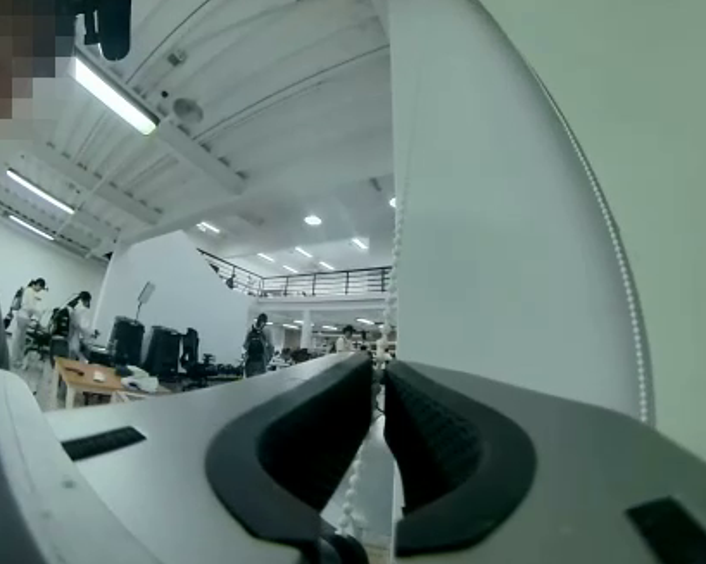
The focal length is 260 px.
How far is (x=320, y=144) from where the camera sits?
1757 millimetres

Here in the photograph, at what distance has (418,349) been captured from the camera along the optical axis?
241 millimetres

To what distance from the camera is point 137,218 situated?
2.778m

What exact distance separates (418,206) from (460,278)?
96 millimetres

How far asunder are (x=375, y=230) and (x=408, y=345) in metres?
3.306

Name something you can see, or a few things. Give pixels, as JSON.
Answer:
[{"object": "bead chain", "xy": [394, 300]}]

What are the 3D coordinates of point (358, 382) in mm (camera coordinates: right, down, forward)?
(2, 39, 100)

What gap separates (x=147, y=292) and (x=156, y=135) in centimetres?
317.2

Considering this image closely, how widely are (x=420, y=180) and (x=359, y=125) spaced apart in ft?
5.193

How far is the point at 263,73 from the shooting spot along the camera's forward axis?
118.7 cm

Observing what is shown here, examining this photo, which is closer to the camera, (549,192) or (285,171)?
(549,192)

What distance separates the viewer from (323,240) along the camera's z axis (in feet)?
12.512

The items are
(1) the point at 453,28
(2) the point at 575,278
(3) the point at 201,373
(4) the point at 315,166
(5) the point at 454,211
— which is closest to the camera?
(2) the point at 575,278

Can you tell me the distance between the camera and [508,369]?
198 millimetres

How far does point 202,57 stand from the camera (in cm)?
105.7

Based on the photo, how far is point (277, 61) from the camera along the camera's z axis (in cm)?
111.2

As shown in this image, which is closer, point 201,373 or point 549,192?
point 549,192

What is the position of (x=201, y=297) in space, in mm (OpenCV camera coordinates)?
(-2771, 356, 4546)
